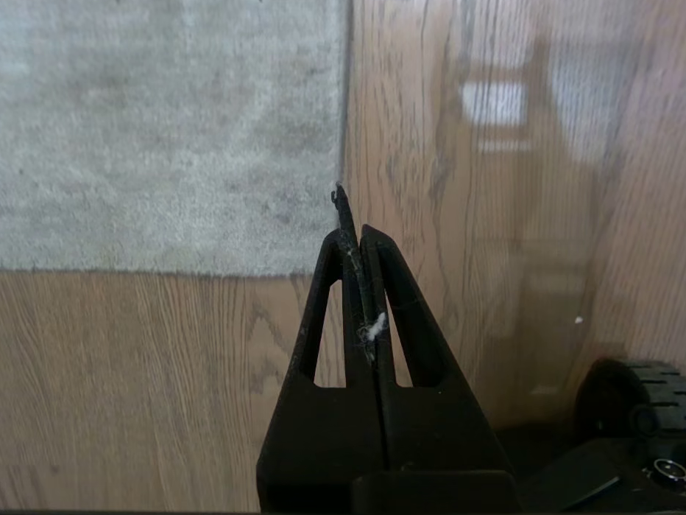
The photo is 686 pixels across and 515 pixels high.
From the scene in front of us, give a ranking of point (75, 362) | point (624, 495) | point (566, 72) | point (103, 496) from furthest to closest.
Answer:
point (103, 496) > point (75, 362) > point (566, 72) > point (624, 495)

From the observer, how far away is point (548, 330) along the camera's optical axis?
0.568 metres

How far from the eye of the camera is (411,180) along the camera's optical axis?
1.677ft

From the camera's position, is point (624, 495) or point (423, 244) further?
point (423, 244)

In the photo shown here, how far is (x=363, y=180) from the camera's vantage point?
510 millimetres

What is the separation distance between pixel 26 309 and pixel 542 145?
61.3 cm

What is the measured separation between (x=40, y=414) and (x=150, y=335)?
0.201 m

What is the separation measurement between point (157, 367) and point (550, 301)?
18.65 inches

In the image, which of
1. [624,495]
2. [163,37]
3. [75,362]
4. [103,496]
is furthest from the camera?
[103,496]

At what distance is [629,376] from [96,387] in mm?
614

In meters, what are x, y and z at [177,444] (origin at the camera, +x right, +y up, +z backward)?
(-0.218, -0.246, -0.608)

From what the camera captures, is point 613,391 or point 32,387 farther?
point 32,387

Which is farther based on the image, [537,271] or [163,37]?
[537,271]

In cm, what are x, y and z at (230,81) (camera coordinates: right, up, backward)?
(-11.1, 17.1, -46.2)

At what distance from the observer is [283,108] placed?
46.8 cm

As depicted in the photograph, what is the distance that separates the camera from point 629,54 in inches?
18.85

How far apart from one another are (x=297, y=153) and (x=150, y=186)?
0.159 metres

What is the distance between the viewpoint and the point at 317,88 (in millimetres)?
465

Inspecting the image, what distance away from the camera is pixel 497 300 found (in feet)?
1.822

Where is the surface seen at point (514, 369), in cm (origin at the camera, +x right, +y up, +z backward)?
(20.5, -13.6, -58.3)

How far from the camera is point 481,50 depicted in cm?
47.4

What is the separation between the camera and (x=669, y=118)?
49.9 cm

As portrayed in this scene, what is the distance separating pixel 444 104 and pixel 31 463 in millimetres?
698
